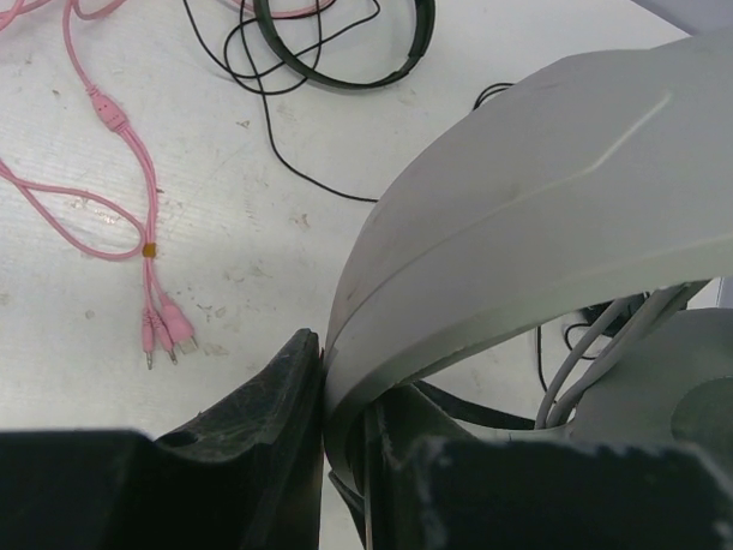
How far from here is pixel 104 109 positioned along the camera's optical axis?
0.387 meters

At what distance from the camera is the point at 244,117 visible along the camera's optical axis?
43.9 cm

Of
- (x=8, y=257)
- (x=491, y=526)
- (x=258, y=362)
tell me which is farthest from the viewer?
(x=258, y=362)

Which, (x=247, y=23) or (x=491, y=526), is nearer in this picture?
(x=491, y=526)

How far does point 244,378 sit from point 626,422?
0.341 meters

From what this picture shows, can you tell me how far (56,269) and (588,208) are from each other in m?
0.412

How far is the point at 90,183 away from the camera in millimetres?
395

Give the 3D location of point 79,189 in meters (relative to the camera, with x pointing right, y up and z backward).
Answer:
(-0.219, 0.066, -0.392)

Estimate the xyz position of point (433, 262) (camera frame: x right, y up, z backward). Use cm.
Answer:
(1.1, 0.2, -8.8)

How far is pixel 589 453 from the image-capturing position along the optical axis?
3.3cm

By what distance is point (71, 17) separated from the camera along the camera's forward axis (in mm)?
386

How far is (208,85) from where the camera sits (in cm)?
42.7

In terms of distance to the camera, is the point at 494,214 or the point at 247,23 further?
the point at 247,23

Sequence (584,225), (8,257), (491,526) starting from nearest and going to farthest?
(491,526), (584,225), (8,257)

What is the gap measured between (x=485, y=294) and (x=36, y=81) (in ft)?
1.389

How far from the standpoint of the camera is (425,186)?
0.325 feet

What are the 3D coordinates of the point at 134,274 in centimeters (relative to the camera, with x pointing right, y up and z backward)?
(-18.5, 0.0, -41.0)

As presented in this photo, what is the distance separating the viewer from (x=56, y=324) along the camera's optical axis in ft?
1.277

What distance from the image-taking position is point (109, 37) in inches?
15.59

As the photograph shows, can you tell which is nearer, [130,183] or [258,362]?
[130,183]

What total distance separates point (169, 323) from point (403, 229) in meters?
0.361

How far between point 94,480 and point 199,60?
0.450 metres

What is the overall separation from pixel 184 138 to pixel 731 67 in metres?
0.410
